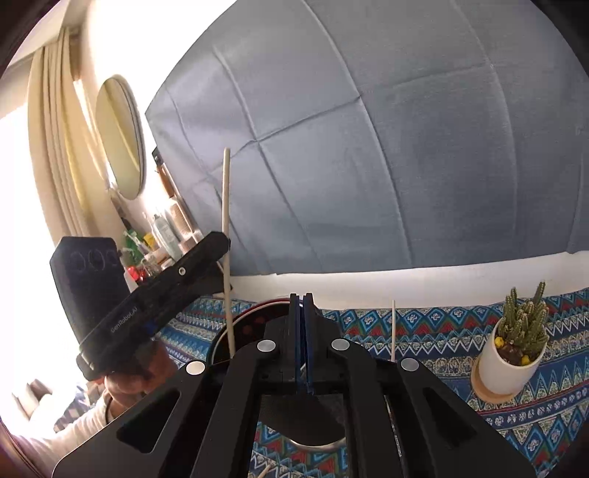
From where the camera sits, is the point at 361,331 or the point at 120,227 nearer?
the point at 361,331

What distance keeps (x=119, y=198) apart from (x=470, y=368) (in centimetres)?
148.7

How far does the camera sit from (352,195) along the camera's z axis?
0.358 m

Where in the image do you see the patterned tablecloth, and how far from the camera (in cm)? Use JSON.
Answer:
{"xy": [423, 330], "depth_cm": 26.8}

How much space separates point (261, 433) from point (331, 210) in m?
0.373

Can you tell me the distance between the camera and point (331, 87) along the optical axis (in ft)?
0.897

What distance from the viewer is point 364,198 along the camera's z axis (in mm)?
351

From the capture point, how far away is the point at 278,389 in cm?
6.6

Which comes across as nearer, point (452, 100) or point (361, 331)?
point (452, 100)

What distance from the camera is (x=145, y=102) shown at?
486 millimetres

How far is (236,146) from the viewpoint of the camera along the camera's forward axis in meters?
0.421

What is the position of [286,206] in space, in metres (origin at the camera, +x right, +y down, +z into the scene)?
(-0.014, -0.074, 0.444)

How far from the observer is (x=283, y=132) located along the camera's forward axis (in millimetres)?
355

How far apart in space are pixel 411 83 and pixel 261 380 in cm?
34.2

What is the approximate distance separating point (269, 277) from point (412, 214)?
40.9 centimetres

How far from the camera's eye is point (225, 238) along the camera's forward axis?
0.158 meters

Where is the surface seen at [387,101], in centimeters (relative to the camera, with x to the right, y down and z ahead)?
(12.8, -19.6, 24.6)

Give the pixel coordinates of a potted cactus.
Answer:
(515, 346)

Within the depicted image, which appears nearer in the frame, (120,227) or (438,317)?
(438,317)
